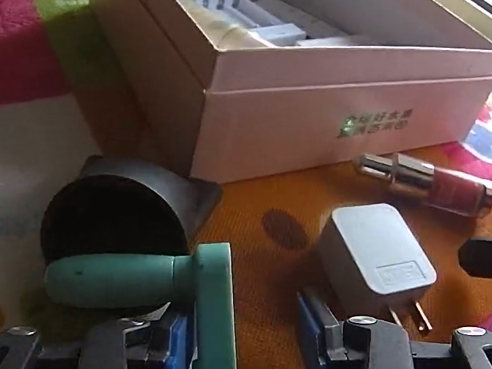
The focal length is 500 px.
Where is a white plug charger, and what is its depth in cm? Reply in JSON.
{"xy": [377, 266], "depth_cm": 17.8}
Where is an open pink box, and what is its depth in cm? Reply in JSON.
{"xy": [330, 112], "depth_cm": 22.0}
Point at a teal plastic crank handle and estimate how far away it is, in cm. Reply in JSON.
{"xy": [214, 326], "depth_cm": 11.2}
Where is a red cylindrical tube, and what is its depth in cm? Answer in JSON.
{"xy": [433, 180], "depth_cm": 23.5}
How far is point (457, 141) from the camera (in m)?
0.303
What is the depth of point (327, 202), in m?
0.231
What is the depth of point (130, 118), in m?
0.245
